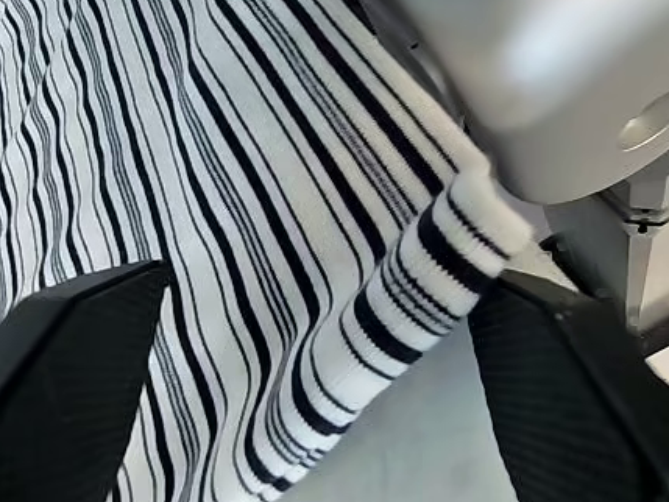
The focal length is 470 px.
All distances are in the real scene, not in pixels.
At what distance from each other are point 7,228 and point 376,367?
0.22 meters

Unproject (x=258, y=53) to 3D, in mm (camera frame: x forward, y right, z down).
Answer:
(139, -23, -58)

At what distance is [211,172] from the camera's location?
145mm

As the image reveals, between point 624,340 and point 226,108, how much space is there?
0.401 ft

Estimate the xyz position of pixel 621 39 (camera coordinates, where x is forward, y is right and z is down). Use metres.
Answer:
(0.084, 0.050, -0.037)

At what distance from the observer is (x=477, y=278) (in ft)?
0.26

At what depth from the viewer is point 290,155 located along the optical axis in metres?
0.12

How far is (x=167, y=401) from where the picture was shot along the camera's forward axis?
0.439 ft

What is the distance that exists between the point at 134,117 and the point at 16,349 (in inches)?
5.84

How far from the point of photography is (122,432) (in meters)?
0.08

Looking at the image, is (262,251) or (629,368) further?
(262,251)

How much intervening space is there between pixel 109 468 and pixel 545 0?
10.5 cm

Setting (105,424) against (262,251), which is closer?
(105,424)

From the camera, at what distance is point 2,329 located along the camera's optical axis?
64 millimetres

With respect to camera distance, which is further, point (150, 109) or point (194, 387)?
point (150, 109)

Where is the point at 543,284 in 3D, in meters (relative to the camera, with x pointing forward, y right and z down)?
(0.079, 0.035, 0.006)

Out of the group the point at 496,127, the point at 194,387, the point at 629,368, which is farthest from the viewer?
the point at 194,387

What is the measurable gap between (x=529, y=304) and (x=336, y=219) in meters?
0.05

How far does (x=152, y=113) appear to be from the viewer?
7.06 inches

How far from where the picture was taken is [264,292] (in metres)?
0.12

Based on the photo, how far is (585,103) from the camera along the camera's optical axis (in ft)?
0.30

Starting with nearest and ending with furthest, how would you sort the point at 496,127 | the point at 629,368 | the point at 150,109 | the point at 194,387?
the point at 629,368
the point at 496,127
the point at 194,387
the point at 150,109

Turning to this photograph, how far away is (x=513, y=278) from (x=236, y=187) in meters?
0.08
